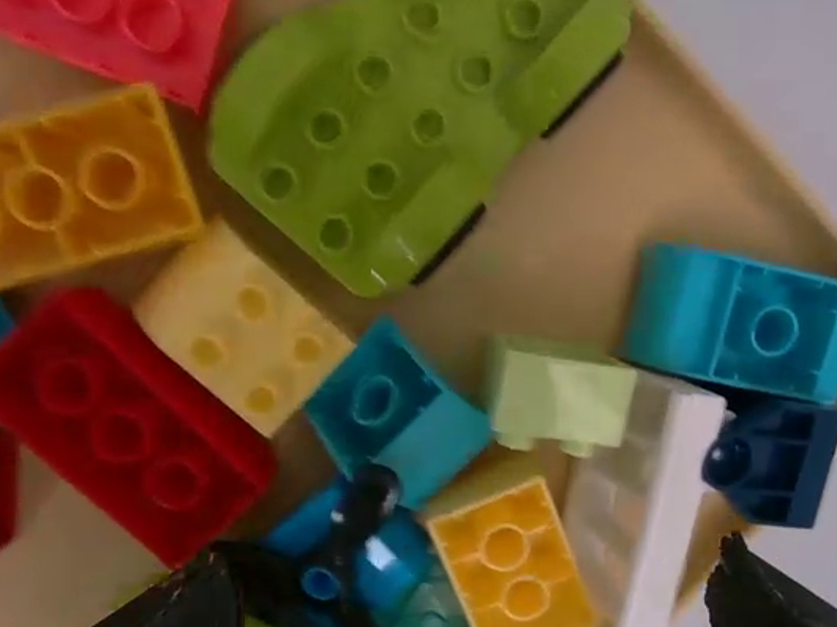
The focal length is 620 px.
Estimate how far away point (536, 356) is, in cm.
14.3
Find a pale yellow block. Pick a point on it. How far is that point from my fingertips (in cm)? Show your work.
Where the fingertips would meet: pixel (463, 586), depth ≈ 9.5 cm
Pale yellow block: pixel (243, 327), depth ≈ 14.7 cm
Ahead = object depth - fingertip depth = 14.7 - 9.5 = 5.2 cm
Right of the fingertips ≈ -5.2 cm
Down from the fingertips ≈ -4.3 cm
Straight-line distance = √(ahead² + right² + down²) = √(5.2² + (-5.2)² + (-4.3)²) = 8.5 cm
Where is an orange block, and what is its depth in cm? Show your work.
Location: (62, 196)
Opposite edges: (34, 115), (75, 269)
Apparent size = √((75 - 34)² + (269 - 115)²) = 159 px
Physical size ≈ 3.3 cm
Depth = focal length × physical size / apparent size = 620 × 3.3 / 159 = 12.9 cm
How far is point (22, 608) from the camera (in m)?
0.17
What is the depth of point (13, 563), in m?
0.17
